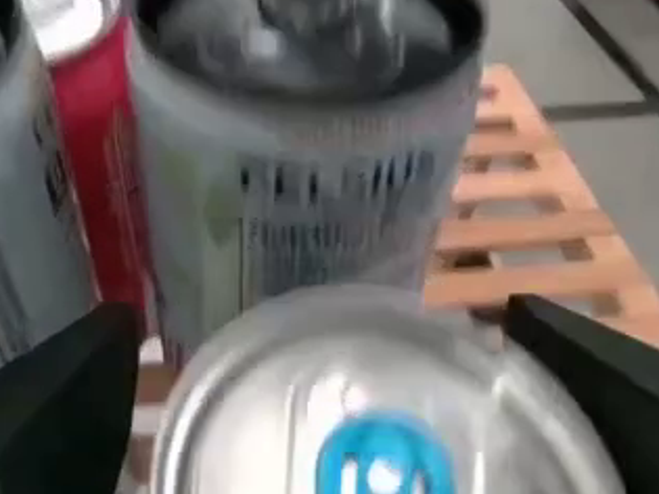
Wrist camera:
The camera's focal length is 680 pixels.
Prompt: From where this photo was taken, how far away is the surface at column 212, row 388, in inches? Reply in plain English.
Response: I'd say 3.1 inches.

Prompt: Tell me the distance between the surface at column 517, row 277 and the surface at column 469, row 176. Answer in inches. Reply in plain English.
Response: They're about 2.5 inches apart.

Prompt: Who's farther from the camera here, the surface at column 586, row 323 or the surface at column 595, row 459? Reply in plain English.
Response: The surface at column 586, row 323 is the more distant one.

Prompt: The surface at column 517, row 277 is how far from the camera, in inches? Reply in plain English.
Response: Estimated at 11.5 inches.

Prompt: In this picture, how far from the camera is the surface at column 576, row 421, in inches? Reply in plain English.
Response: Somewhere near 3.1 inches.

Prompt: How much depth separates the surface at column 413, row 151 from the surface at column 469, row 176, in inches? Reply in plain English.
Response: It's 9.3 inches deeper.

